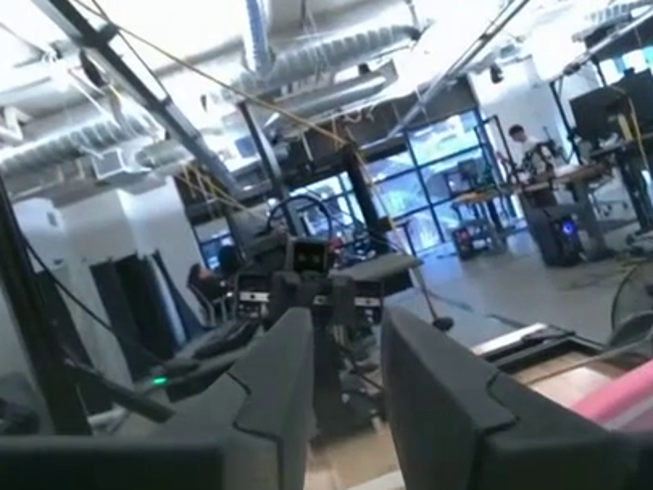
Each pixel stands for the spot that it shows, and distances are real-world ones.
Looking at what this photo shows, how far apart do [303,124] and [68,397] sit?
452.0 cm

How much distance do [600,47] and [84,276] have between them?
18.143 feet

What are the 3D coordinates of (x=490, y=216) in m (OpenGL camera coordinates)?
(1.680, 0.292, -5.467)

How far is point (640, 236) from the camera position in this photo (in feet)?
15.119

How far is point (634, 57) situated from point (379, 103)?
254.3 centimetres

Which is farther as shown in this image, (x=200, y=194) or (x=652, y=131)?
(x=200, y=194)

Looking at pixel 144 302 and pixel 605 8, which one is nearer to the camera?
pixel 144 302

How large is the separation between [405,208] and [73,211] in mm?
3306

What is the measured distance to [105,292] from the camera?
467.3 cm

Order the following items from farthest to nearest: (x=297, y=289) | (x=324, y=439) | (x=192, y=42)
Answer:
(x=192, y=42)
(x=324, y=439)
(x=297, y=289)

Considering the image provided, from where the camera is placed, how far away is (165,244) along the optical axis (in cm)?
512.0

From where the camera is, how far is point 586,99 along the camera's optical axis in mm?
4497

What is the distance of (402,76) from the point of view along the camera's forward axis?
539.0 centimetres

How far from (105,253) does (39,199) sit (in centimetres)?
78.9

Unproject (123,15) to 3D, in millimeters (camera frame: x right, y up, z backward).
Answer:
(-1416, 1601, -3536)

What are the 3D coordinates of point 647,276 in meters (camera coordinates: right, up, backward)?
(1.357, -0.133, -2.280)

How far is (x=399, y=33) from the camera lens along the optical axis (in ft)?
15.977

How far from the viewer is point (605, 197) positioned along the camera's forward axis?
4.888 metres

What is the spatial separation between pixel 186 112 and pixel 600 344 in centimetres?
459.2

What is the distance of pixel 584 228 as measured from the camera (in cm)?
495.0

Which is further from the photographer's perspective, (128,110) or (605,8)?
(605,8)

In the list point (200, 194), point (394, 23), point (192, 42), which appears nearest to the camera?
point (192, 42)

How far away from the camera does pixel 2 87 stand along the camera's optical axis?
3.683 meters
